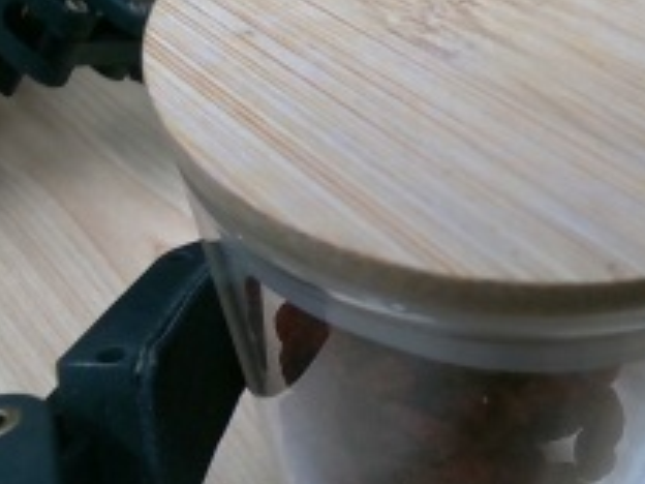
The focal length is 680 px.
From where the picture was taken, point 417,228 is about 49 millimetres away.
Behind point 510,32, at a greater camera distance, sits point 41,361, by 106 millimetres.
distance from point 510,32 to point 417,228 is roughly 26 millimetres
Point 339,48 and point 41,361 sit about 134 millimetres from each other.
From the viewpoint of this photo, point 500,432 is 60 millimetres away.
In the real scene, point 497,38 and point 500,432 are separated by 37 millimetres, point to point.
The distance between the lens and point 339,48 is 63 millimetres.
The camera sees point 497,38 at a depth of 62 millimetres.
